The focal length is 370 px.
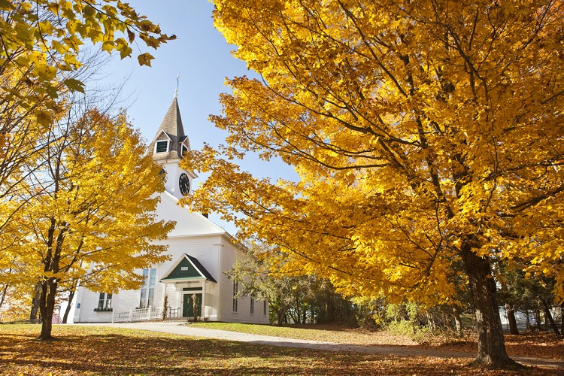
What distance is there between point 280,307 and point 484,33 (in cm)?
2865

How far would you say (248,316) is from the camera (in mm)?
30641

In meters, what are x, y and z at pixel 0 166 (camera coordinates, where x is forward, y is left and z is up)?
(5.11, 3.87, 0.29)

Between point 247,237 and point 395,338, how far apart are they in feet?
49.1

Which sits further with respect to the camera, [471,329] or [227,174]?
[471,329]

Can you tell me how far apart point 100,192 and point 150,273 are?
1668 cm

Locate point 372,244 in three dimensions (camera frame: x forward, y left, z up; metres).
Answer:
(6.02, -1.46, -0.90)

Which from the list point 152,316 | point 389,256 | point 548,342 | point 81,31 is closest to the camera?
point 81,31

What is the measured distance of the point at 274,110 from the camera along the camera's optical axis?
6.47 m

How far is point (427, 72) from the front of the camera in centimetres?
680

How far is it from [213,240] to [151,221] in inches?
507

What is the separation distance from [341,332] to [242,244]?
1131 cm

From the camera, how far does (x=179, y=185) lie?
30.1 m

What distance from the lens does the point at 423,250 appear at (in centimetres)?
646

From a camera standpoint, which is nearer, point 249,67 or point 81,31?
point 81,31

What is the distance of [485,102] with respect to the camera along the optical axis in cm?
507

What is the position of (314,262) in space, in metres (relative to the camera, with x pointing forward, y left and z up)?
(6.61, -0.58, -1.32)

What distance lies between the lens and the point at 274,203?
264 inches

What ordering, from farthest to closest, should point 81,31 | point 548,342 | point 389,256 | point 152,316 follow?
point 152,316, point 548,342, point 389,256, point 81,31

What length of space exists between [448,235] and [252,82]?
14.5 feet

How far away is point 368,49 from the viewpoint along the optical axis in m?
6.31

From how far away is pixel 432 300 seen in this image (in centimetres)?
680

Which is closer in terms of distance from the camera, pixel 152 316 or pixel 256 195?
pixel 256 195
